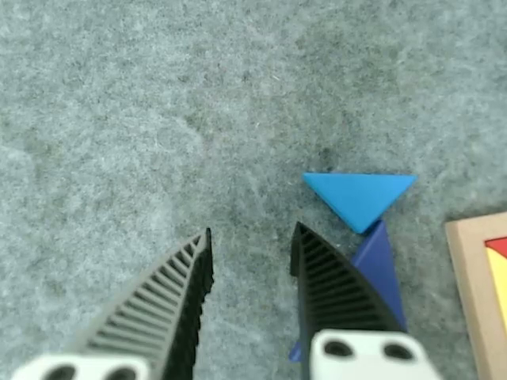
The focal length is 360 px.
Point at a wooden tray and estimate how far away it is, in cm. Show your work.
Pixel: (467, 270)
Edge pixels: (476, 217), (476, 363)
Apparent size = 363 - 217 = 146 px
True size ≈ 6.0 cm
Distance from the camera = focal length · true size / apparent size = 360 · 6.0 / 146 = 14.8 cm
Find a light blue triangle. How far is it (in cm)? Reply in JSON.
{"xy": [360, 194], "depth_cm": 14.8}
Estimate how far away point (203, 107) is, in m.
0.163
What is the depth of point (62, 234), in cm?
15.2
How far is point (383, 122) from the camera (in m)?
0.162
